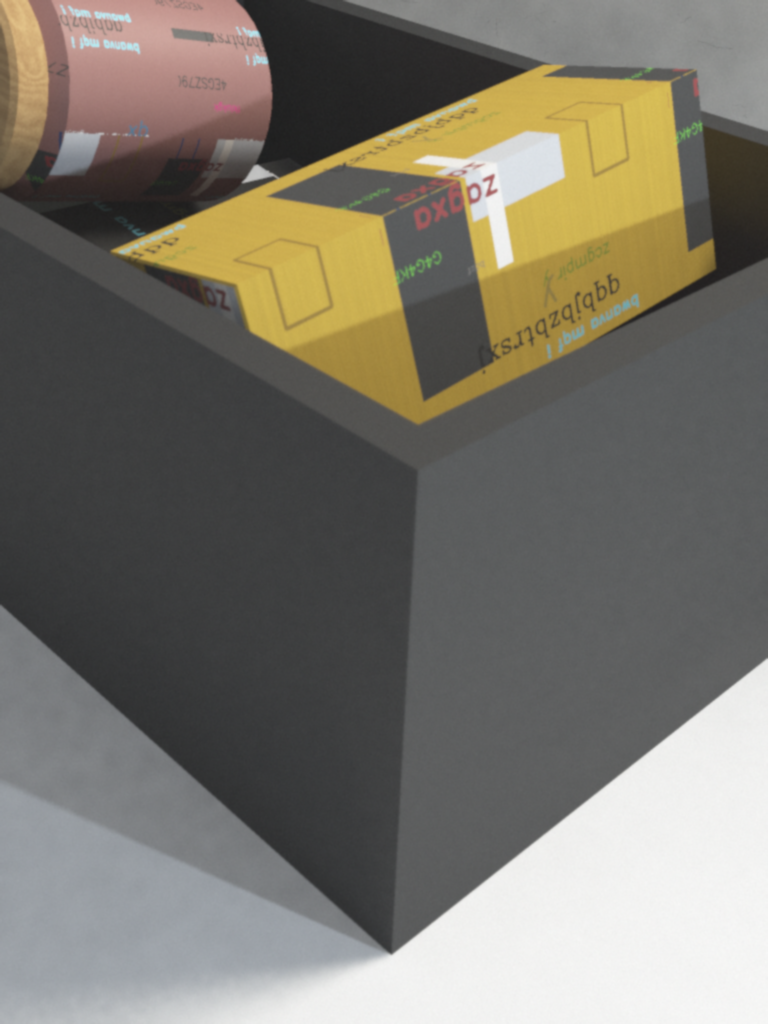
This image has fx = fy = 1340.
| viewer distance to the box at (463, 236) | 0.408 m. |
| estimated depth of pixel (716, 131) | 0.492 m. |
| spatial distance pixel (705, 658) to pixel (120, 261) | 0.238 m. |
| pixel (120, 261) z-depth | 0.381 m. |
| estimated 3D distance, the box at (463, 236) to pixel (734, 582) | 0.150 m. |
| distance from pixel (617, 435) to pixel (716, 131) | 0.194 m. |
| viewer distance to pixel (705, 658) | 0.464 m. |
